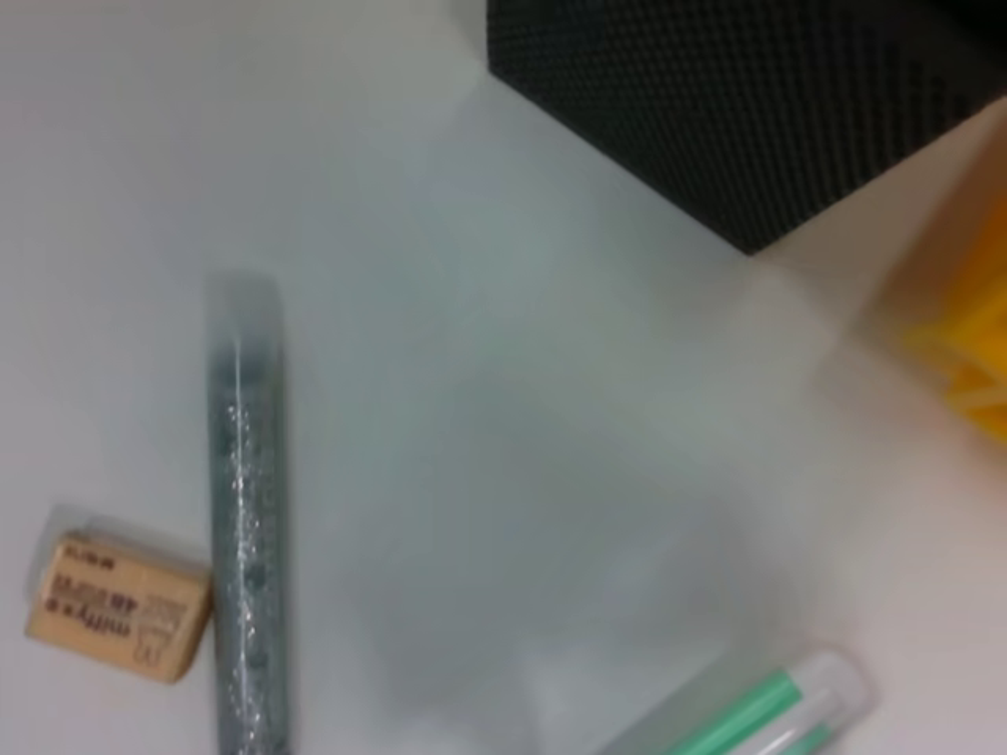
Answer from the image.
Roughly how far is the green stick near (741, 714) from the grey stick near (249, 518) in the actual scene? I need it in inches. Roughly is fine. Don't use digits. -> four inches
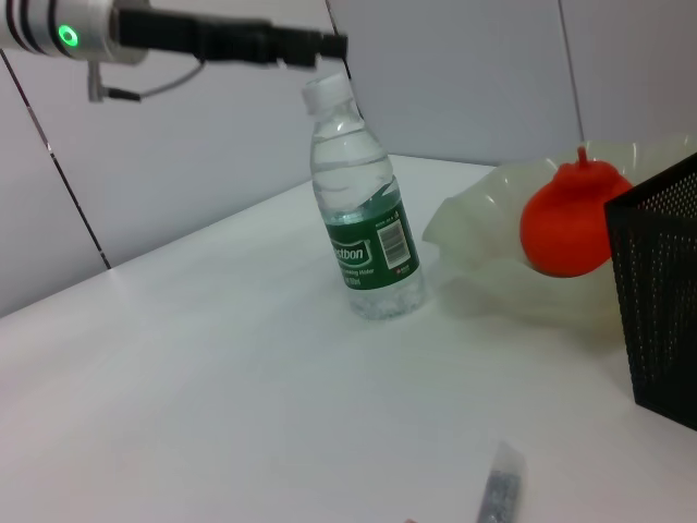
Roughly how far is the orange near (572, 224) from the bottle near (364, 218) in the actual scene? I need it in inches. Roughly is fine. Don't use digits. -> six inches
